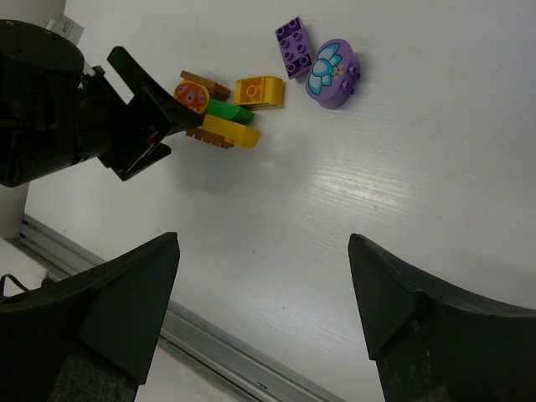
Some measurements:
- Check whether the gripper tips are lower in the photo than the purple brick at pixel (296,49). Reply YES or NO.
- YES
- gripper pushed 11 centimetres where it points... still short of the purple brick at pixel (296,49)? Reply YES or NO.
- YES
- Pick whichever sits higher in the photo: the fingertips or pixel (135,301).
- the fingertips
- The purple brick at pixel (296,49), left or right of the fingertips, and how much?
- right: 2.7 centimetres
